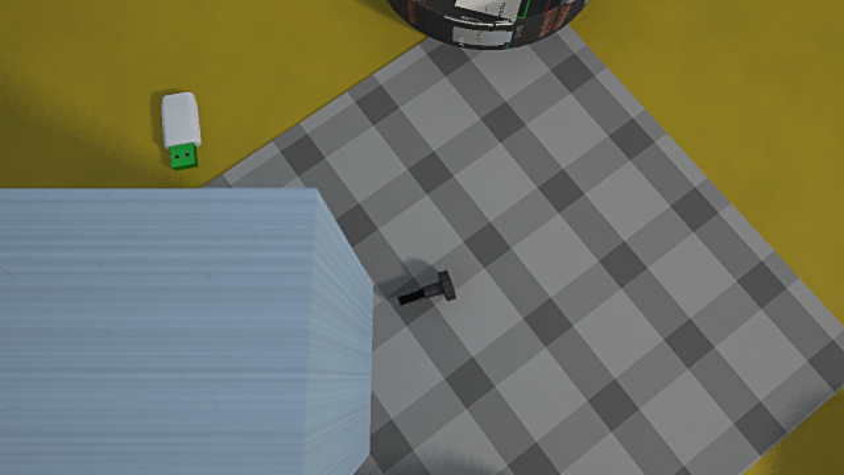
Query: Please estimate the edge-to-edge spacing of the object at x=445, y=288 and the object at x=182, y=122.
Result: 0.12 m.
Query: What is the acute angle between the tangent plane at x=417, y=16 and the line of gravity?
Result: 3 deg.
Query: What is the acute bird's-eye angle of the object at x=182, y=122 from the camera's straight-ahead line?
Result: 8 deg.
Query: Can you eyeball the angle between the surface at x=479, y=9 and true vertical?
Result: 90 deg.
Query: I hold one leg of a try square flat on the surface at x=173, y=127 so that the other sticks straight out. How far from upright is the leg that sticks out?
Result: 1 deg.
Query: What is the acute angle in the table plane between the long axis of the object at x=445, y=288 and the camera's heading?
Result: 75 deg.
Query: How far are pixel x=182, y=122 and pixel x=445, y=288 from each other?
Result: 0.16 m.
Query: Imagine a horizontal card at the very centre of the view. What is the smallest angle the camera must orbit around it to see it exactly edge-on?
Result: 76 deg.
